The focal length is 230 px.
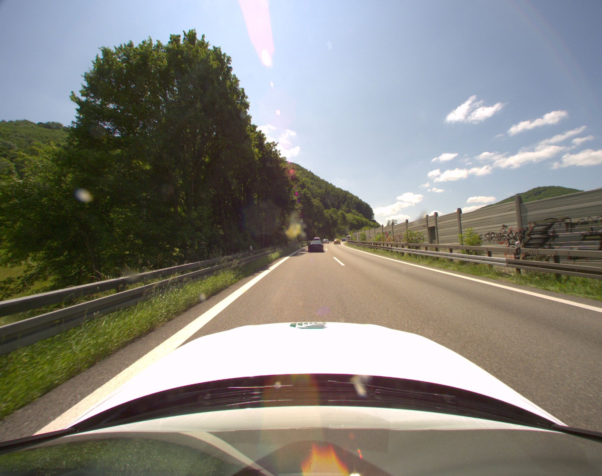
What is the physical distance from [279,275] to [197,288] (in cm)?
422

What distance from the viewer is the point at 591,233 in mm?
7788

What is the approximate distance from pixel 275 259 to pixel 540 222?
1450cm

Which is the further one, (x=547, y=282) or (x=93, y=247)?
(x=93, y=247)

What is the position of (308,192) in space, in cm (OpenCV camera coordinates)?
(82, -1208, 6278)

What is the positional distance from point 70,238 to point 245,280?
37.7 feet

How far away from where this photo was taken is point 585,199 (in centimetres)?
802

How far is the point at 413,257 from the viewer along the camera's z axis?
16183 millimetres

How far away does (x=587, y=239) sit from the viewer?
8030mm

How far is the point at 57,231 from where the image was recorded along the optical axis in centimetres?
1389

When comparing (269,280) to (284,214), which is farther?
(284,214)

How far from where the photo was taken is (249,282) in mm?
7973

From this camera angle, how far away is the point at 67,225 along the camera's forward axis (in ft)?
46.6

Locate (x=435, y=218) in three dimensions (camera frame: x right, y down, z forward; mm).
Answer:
(9739, -1327, 16784)

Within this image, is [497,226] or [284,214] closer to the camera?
[497,226]

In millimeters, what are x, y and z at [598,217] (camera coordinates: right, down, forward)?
(10090, -656, 7750)

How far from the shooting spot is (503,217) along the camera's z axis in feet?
35.8

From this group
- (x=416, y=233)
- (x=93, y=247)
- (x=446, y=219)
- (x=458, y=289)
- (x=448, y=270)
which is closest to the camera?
(x=458, y=289)

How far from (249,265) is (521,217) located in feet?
41.8

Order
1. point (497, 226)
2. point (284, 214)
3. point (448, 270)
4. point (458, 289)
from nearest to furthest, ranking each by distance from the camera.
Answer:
point (458, 289) < point (448, 270) < point (497, 226) < point (284, 214)

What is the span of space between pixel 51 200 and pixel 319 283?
1487cm

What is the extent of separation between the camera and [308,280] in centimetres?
820

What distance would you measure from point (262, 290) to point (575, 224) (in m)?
11.5
